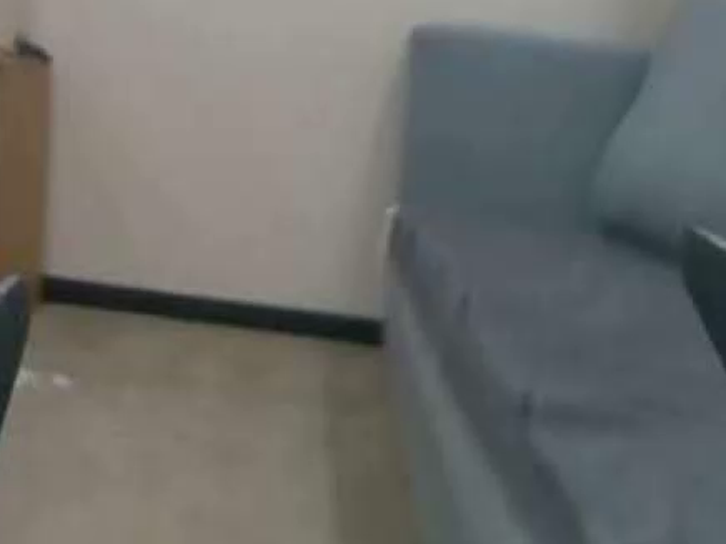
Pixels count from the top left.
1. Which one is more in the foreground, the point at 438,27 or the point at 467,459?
The point at 467,459 is closer.
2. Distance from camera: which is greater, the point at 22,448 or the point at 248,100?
It's the point at 248,100.
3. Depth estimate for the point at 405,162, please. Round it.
The camera is 6 feet from the point at 405,162.
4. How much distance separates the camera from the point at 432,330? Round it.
About 3 feet.
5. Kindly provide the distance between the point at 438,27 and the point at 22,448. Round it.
roughly 3 feet
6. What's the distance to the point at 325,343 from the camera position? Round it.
Estimated at 6 feet.
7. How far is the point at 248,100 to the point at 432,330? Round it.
3 feet
